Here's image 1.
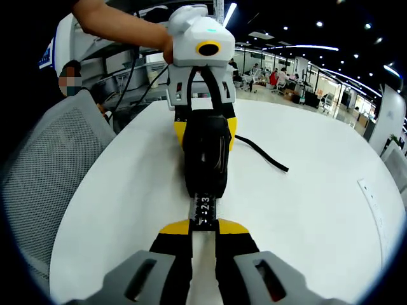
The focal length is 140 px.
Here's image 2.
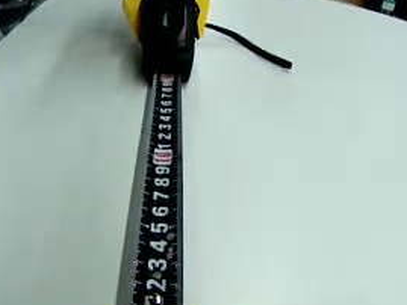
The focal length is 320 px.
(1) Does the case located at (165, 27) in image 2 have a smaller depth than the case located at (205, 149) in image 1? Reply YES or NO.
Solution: NO
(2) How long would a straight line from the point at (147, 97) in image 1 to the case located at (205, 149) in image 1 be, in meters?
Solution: 0.981 metres
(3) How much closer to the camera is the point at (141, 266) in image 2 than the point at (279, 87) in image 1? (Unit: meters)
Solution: 3.682 metres
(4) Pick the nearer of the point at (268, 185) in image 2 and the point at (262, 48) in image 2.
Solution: the point at (268, 185) in image 2
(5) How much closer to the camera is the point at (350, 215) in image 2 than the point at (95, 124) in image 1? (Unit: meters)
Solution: 0.042 metres
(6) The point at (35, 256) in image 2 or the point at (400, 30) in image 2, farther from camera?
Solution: the point at (400, 30) in image 2
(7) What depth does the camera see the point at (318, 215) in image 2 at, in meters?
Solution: 0.186 metres
